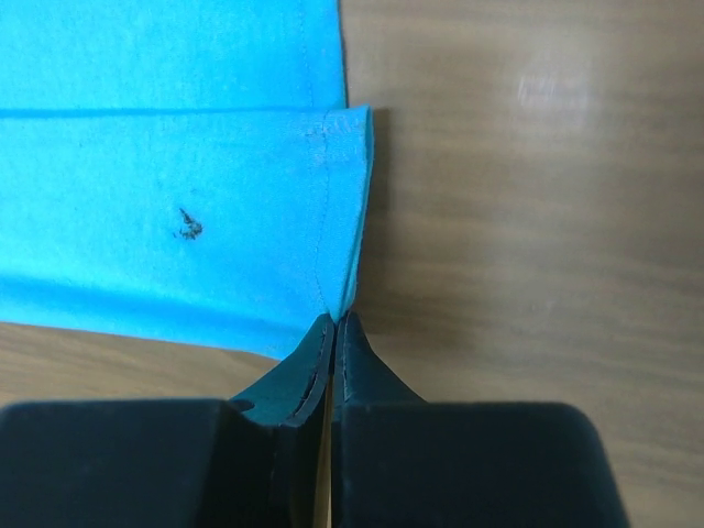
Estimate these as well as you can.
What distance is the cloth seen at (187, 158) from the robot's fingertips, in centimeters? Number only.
7.8
